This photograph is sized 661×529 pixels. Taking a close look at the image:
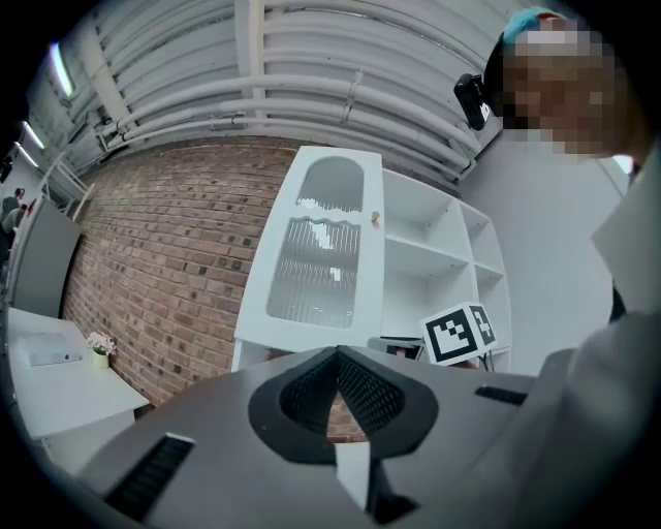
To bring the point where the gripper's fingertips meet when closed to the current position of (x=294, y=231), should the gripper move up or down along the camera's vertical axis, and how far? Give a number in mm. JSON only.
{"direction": "up", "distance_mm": 136}

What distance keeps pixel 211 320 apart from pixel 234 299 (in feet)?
0.456

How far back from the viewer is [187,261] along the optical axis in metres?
0.570

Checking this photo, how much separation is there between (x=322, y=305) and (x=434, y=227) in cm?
68.4

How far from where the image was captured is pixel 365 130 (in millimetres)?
874

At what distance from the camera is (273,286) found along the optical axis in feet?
1.071

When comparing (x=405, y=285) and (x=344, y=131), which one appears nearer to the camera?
(x=405, y=285)

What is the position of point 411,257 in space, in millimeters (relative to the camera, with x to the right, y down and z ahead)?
(272, -24, 499)

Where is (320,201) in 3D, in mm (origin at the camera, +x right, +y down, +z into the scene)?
(-32, -176, 419)

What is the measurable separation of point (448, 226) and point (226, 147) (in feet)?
4.843

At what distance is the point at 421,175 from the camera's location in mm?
1085

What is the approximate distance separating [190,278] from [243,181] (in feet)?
1.928

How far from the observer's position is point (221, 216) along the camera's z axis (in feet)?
2.188

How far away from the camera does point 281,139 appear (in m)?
0.936

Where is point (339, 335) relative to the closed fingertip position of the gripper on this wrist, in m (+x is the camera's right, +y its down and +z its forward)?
(0.007, 0.093, 0.196)

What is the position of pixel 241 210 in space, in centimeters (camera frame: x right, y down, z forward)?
(-45.5, -27.4, 69.5)

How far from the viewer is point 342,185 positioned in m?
0.451

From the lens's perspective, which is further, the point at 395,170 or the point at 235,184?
the point at 395,170

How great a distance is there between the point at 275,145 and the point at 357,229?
102.4 cm

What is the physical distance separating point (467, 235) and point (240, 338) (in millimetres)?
803

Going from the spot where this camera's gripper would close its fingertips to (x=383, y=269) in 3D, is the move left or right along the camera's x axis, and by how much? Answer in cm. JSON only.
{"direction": "right", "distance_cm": 11.7}

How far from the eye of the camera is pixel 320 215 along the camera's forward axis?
398mm

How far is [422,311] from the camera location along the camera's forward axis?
23.92 inches

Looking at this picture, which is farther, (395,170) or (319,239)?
(395,170)

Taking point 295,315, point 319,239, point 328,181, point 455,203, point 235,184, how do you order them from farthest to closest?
point 235,184, point 455,203, point 328,181, point 319,239, point 295,315

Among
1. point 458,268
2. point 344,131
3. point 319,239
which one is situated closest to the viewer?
point 319,239

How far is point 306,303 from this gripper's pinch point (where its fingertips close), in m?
0.236
